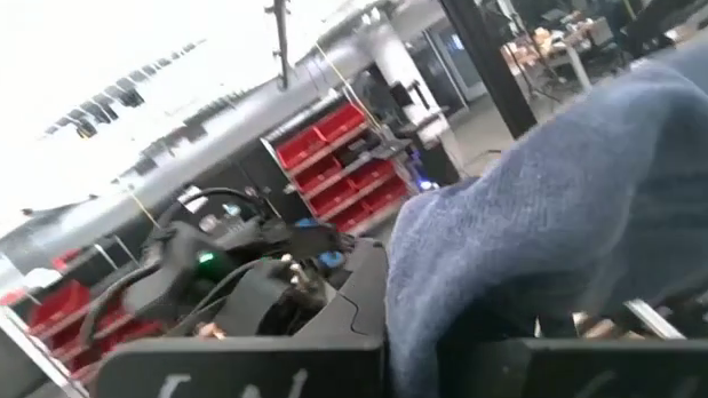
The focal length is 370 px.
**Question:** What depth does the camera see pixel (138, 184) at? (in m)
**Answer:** 4.491 m from the camera.

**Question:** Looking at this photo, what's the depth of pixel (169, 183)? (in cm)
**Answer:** It's about 456.9 cm away.

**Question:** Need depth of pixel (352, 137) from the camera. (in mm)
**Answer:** About 4509 mm from the camera.

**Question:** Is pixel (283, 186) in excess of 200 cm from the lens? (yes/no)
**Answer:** yes

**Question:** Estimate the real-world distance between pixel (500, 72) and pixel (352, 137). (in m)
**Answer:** roughly 3.972 m

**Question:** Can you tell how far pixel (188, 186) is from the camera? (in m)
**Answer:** It's about 4.604 m away.

